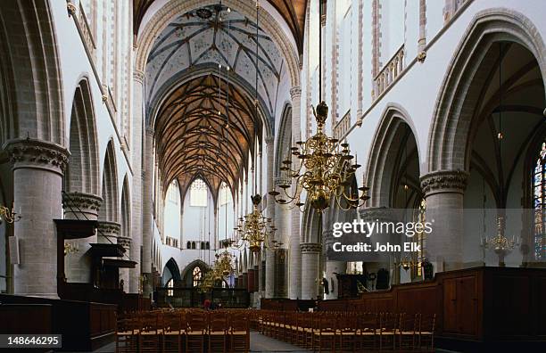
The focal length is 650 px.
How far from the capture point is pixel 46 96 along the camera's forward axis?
11.9m

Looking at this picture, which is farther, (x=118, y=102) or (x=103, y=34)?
(x=118, y=102)

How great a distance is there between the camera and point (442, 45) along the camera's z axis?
575 inches

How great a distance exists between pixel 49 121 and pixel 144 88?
80.8ft

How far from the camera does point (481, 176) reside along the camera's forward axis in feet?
81.4

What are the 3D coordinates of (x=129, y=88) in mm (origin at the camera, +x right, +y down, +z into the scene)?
(-5890, -3615, 26906)

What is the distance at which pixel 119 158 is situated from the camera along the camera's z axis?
23.2m

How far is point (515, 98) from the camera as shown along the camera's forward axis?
66.3ft

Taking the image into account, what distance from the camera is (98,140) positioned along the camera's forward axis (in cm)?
1712

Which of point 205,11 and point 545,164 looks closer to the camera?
point 545,164

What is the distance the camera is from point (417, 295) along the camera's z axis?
14.6 m

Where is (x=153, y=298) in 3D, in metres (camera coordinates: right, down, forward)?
(-8.20, 8.38, 45.03)

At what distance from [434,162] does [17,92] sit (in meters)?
8.97

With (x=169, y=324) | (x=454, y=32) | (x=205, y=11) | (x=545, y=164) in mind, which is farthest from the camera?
(x=205, y=11)

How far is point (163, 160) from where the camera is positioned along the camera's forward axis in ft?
183

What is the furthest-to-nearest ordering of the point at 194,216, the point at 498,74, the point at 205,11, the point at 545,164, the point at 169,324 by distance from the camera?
1. the point at 194,216
2. the point at 205,11
3. the point at 545,164
4. the point at 498,74
5. the point at 169,324

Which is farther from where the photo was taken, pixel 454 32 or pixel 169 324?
pixel 454 32

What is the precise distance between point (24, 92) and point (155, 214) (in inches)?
1502

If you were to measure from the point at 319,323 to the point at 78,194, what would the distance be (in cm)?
829

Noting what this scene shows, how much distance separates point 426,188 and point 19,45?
915 cm

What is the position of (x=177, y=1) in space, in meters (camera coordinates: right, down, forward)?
(-4.49, -8.21, 30.62)

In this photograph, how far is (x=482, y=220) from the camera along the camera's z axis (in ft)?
82.4

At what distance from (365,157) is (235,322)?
10.5m
